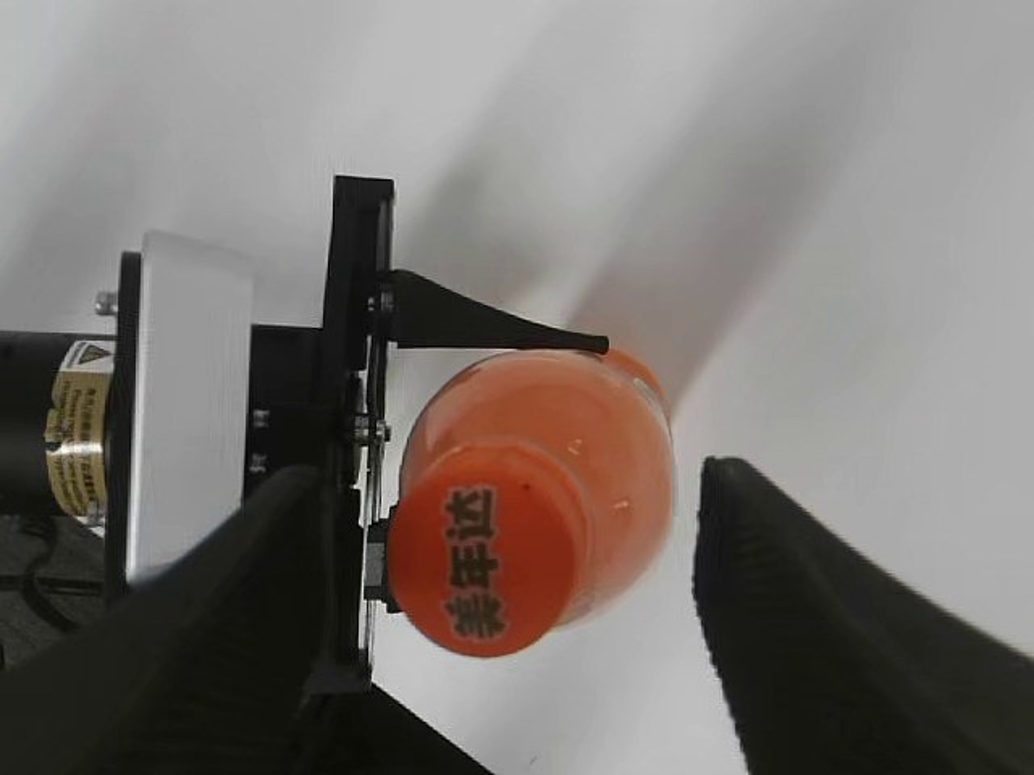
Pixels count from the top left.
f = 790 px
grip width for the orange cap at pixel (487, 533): 3 cm
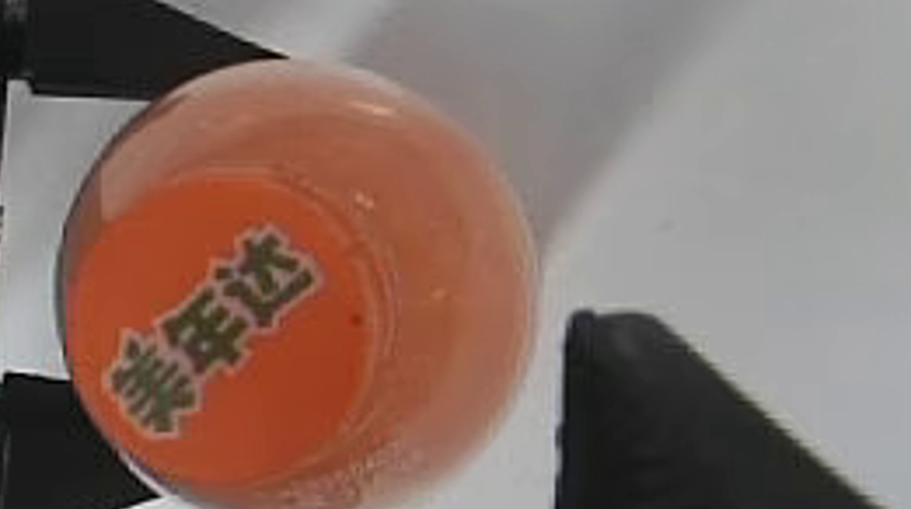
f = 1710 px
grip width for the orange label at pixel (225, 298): 3 cm
